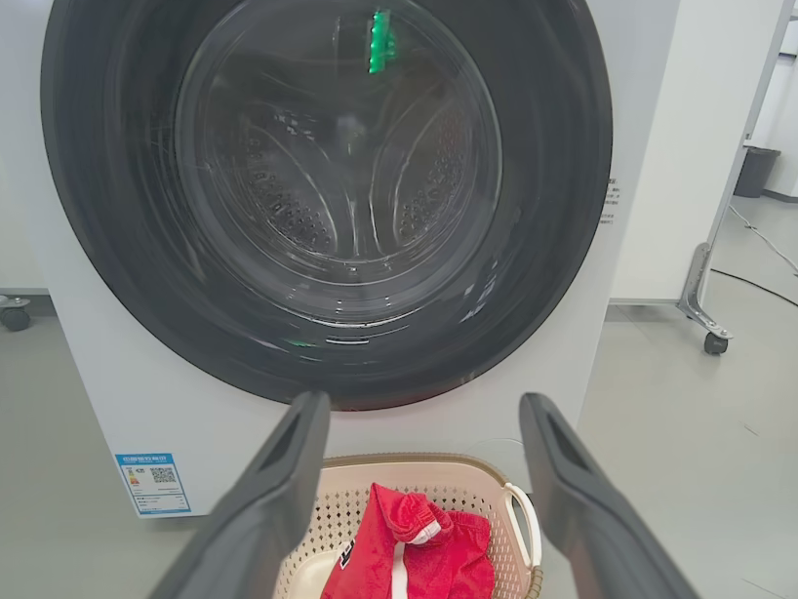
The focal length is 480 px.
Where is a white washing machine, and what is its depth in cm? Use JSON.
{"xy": [321, 164], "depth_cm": 45.7}
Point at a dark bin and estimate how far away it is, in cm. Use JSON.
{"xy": [750, 191], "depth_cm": 294.9}
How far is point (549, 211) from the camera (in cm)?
43.5
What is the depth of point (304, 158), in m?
0.45
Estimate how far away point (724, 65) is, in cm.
95.4
